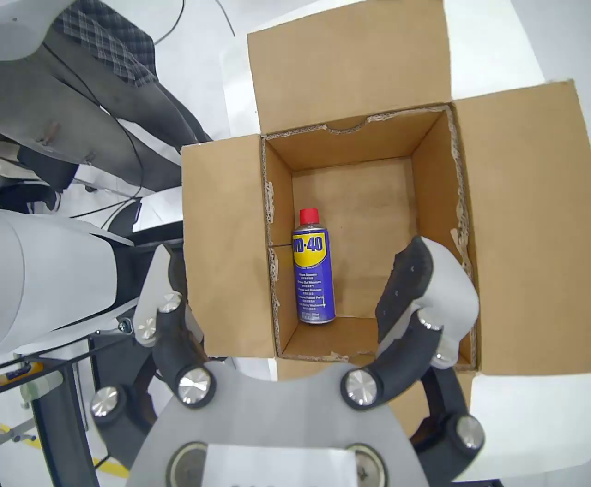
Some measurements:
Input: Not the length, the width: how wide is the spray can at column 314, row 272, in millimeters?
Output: Approximately 62 mm.
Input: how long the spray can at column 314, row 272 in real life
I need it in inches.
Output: Approximately 7.7 in.
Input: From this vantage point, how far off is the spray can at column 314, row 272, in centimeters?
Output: Approximately 36.3 cm.
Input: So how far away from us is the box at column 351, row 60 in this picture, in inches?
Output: Approximately 9.9 in.
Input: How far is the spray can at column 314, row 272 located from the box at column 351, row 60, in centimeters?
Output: Approximately 29.6 cm.
